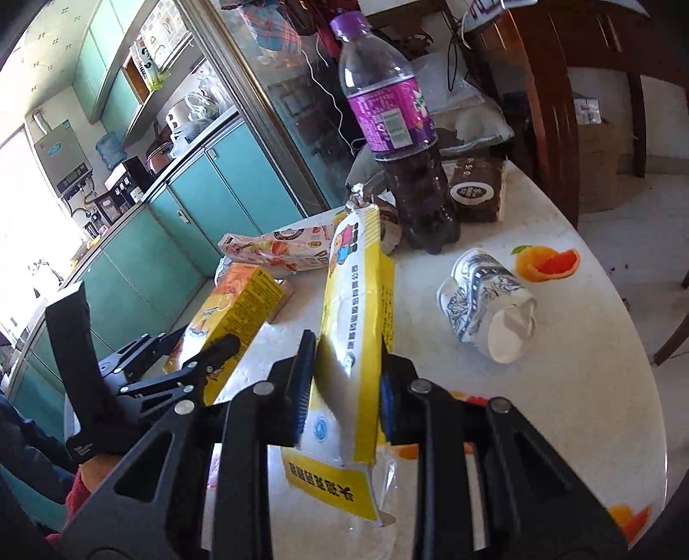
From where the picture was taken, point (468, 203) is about 265 millimetres away.
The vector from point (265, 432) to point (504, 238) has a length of 271 millimetres.
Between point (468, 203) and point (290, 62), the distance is 655 millimetres.
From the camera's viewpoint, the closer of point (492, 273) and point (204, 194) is point (492, 273).
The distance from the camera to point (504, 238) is 239 millimetres.
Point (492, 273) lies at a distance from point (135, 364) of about 293 millimetres.
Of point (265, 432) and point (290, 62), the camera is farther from point (290, 62).
